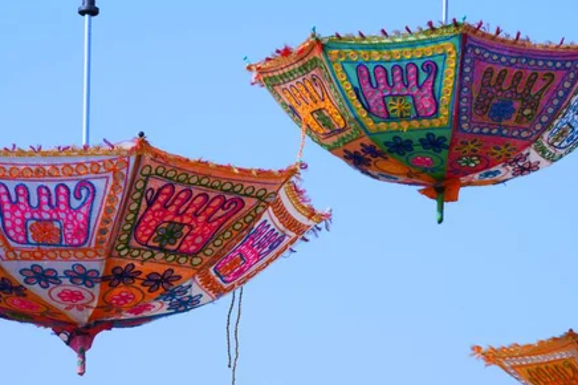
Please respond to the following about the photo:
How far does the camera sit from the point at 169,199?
17.7 meters

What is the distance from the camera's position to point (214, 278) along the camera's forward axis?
18656mm

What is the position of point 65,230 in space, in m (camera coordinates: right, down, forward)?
(-1.44, 0.24, 17.57)

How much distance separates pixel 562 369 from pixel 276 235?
2974 mm

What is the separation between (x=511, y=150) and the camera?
19.6 metres

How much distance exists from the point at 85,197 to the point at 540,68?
11.9 feet

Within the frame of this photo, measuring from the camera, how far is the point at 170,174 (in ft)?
57.5

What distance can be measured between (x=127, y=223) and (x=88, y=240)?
280mm

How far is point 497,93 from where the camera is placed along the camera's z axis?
62.6ft

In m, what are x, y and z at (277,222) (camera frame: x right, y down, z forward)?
(-0.08, 0.20, 18.58)

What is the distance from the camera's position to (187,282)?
18436 mm

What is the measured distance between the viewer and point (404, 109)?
19.1m

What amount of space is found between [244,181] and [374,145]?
6.18ft

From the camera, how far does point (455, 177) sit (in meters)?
19.7

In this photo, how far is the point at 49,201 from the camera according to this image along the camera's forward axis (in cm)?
1747

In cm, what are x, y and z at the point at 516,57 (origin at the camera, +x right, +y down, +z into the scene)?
(158, -94, 1899)

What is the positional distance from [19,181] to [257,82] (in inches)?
120

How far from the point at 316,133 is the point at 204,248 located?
6.67 feet
